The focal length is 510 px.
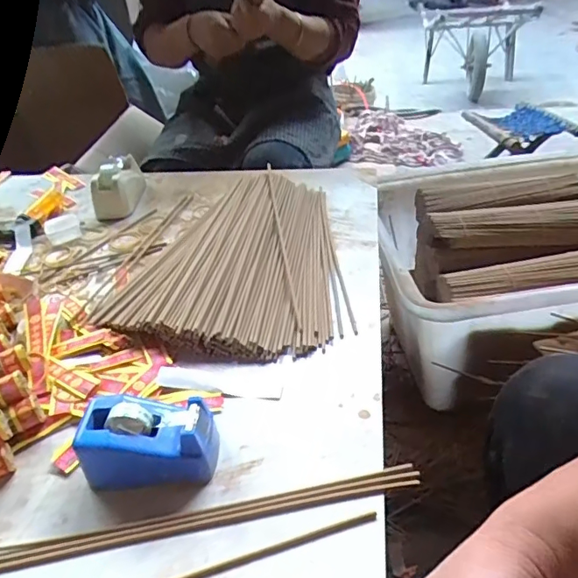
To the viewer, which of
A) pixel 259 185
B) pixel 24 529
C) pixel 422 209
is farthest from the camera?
pixel 422 209

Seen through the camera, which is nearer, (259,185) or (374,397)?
(374,397)

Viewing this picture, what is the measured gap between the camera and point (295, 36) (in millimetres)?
967

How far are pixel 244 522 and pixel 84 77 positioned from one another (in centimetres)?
105.1

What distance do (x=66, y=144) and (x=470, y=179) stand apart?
882 mm

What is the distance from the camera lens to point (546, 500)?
10.05 inches

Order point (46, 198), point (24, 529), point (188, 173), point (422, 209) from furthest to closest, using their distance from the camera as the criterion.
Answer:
point (422, 209) > point (188, 173) > point (46, 198) > point (24, 529)

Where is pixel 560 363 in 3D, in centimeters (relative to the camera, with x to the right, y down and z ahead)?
(24.4, 6.7, 46.0)

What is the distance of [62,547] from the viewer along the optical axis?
1.185ft

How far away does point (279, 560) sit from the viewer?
1.125 ft

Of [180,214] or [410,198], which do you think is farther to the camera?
[410,198]

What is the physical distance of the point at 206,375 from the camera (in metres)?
0.48

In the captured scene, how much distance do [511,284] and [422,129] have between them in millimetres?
1245

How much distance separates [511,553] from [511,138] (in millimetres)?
1458

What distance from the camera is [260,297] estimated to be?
541 millimetres

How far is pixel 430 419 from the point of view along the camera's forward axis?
0.93m

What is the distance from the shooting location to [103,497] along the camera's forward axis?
0.39 metres

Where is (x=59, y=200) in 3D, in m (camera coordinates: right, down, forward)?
(-0.355, -0.136, 0.791)

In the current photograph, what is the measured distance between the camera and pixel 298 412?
0.44 meters

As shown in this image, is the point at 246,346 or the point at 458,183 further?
the point at 458,183

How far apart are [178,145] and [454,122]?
4.085 ft

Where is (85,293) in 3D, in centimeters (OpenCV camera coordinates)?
(-24.4, 0.6, 61.2)

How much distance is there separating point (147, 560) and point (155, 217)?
1.668ft
